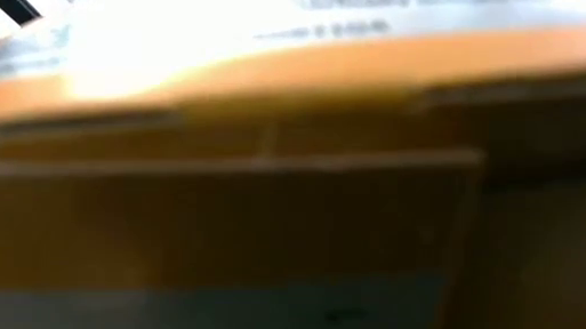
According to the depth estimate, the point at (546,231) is 5.2 cm from the camera.
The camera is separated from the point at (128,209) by 4.5 cm.
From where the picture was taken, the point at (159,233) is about 4.7 cm away.
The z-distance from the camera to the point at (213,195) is 4.6 cm.
